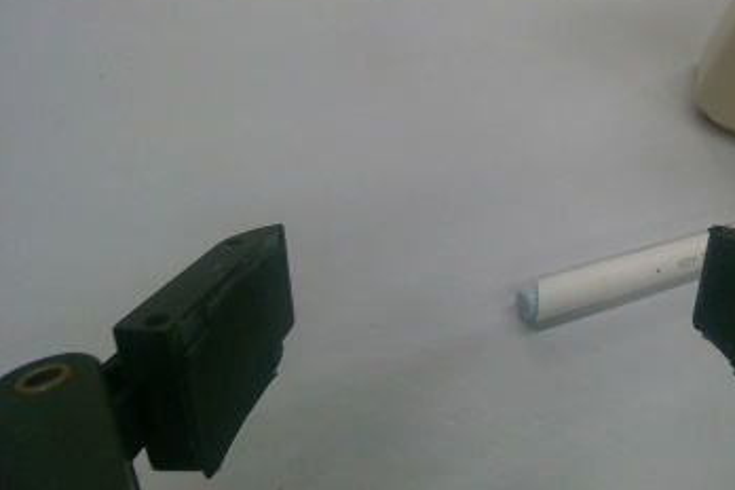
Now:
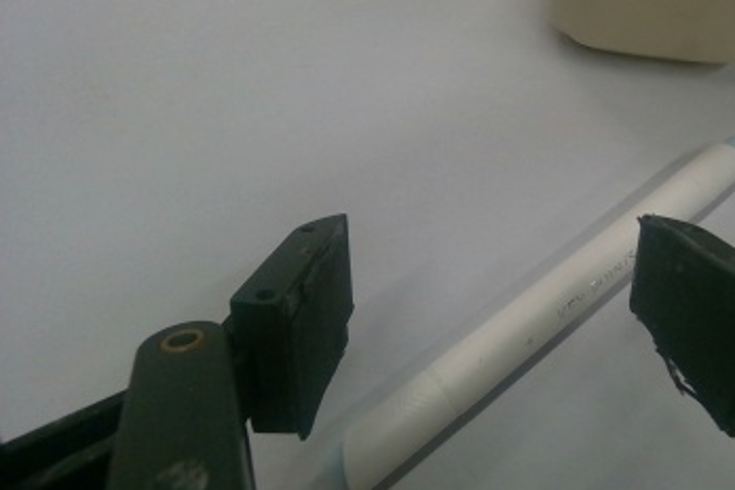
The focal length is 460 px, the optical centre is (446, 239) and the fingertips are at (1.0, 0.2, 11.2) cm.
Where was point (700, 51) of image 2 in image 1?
out of view
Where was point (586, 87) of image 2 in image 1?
[710, 151]
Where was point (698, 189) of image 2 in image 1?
out of view
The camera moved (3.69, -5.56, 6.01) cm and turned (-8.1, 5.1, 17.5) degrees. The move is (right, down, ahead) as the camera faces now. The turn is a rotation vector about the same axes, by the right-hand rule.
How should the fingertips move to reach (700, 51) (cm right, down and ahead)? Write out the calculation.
Same point in image 1: out of view, so can't triangulate
Depth by eye ≈ 15.8 cm
Right of the camera = (x - centre x) · depth / focal length = (700 - 446) · 15.8 / 460 = 8.7 cm
Down from the camera = (y - centre y) · depth / focal length = (51 - 239) · 15.8 / 460 = -6.5 cm
Offset = (right, down, depth) - fingertips = (8.7, -6.5, 15.8) - (1.0, 0.2, 11.2) = (7.7, -6.7, 4.6) cm
Between the fingers? no
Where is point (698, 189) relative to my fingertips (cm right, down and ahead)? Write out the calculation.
Same point in image 1: out of view, so can't triangulate
Depth by eye ≈ 13.5 cm
Right of the camera = (x - centre x) · depth / focal length = (698 - 446) · 13.5 / 460 = 7.4 cm
Down from the camera = (y - centre y) · depth / focal length = (189 - 239) · 13.5 / 460 = -1.5 cm
Offset = (right, down, depth) - fingertips = (7.4, -1.5, 13.5) - (1.0, 0.2, 11.2) = (6.4, -1.7, 2.3) cm
Between the fingers? no
